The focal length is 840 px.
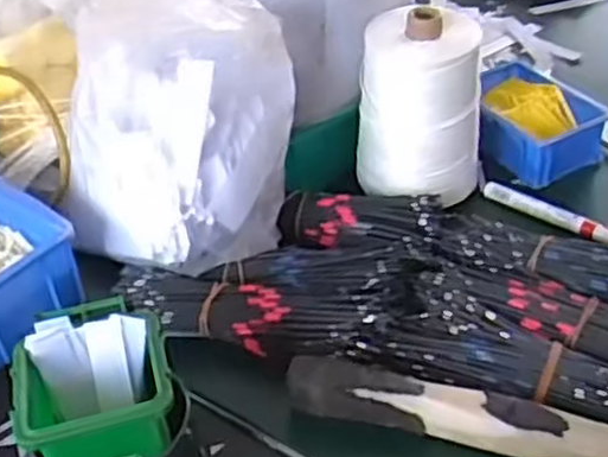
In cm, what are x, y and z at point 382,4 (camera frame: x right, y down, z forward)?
(7.1, -19.9, 76.5)

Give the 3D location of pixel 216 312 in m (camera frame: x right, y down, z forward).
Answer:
(-0.068, 0.066, 0.654)

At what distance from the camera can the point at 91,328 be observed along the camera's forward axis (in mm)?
515

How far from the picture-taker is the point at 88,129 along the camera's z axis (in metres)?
0.68

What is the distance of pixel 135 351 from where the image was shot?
0.52 meters

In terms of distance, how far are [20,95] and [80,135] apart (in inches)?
5.74

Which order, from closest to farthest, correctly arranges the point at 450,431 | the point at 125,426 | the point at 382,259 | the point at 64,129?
1. the point at 125,426
2. the point at 450,431
3. the point at 382,259
4. the point at 64,129

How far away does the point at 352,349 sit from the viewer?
615 millimetres

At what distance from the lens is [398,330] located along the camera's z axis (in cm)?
62.4

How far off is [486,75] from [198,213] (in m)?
0.42

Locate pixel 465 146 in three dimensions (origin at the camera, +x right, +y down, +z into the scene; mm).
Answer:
(148, -74, 768)

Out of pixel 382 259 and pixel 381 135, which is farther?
pixel 381 135

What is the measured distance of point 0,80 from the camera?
2.666 ft

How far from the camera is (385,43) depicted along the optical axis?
72.1cm

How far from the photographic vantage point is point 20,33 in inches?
32.14

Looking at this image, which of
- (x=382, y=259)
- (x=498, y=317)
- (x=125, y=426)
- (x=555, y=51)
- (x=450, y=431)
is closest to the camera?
(x=125, y=426)

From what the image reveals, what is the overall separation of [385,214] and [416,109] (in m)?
0.09

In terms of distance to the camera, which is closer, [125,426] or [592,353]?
[125,426]

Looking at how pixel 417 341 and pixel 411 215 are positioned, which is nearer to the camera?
pixel 417 341

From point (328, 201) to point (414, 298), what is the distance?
147mm

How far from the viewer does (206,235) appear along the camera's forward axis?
0.67m

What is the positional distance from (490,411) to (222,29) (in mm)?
339

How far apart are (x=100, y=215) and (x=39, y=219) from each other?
47mm
